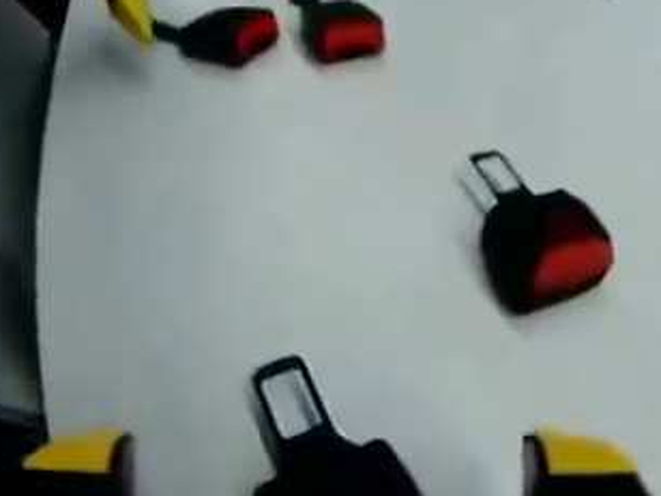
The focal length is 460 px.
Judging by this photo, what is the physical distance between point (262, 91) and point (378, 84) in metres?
0.08

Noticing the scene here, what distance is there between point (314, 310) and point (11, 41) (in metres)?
0.39

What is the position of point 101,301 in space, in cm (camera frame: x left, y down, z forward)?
(10.5, 2.5, 19.0)

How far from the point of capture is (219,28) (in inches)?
11.70

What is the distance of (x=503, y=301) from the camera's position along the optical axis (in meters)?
0.18

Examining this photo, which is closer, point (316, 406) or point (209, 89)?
point (316, 406)

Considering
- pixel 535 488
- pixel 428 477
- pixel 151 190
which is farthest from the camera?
pixel 151 190

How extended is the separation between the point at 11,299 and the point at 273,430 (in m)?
0.16

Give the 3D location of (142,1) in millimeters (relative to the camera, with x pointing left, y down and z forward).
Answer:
(140, -186, 284)

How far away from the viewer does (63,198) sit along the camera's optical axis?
234 mm

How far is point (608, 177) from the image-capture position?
0.746 ft

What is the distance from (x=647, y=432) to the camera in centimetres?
14.0

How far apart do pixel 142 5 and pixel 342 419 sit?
311mm

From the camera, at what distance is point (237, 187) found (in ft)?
0.76

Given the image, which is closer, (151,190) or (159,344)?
(159,344)

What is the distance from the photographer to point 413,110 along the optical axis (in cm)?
26.6

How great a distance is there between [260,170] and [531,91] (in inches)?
7.65

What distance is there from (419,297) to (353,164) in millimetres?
87

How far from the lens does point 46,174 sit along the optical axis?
249 millimetres

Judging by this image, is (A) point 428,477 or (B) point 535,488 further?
(A) point 428,477

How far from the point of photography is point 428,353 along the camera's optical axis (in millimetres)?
171

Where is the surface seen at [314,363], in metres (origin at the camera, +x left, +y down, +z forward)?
(0.006, 0.044, 0.170)

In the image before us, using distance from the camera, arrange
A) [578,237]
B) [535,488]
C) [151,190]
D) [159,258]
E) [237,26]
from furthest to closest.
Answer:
[237,26] → [151,190] → [159,258] → [578,237] → [535,488]
